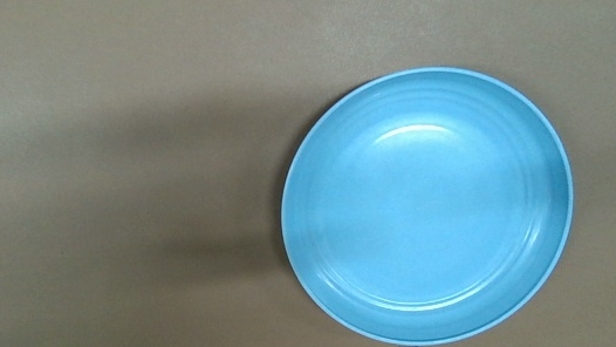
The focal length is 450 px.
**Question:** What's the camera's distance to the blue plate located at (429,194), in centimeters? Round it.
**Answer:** 32 centimeters

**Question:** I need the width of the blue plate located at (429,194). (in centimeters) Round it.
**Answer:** 19 centimeters

